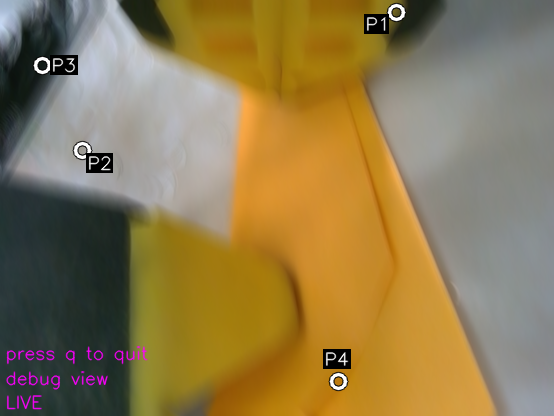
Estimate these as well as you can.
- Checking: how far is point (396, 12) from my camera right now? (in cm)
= 5.5
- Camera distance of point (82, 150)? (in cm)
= 18.4
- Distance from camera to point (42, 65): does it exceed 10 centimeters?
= yes
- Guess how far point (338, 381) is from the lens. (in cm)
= 7.1
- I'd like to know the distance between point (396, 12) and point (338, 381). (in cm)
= 7.1
